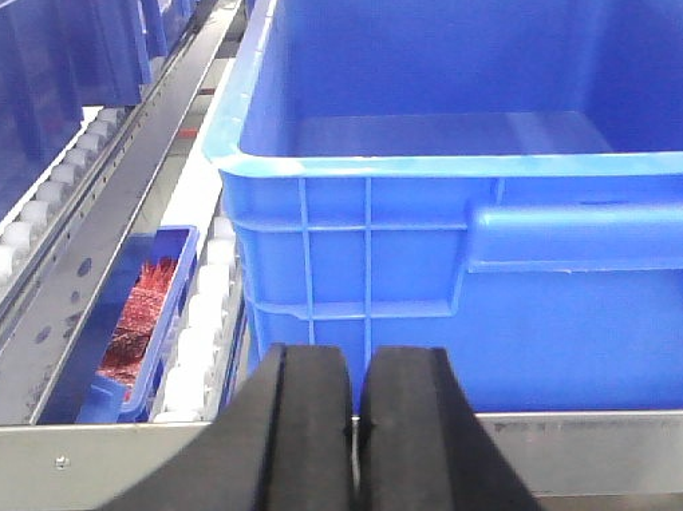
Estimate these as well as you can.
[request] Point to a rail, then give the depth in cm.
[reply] 671,442, 33.4 centimeters
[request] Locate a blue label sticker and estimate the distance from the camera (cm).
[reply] No blue label sticker visible.
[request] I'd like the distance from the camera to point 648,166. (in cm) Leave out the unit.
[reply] 26.6
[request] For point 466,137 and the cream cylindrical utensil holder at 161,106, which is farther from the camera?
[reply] Not in this picture.
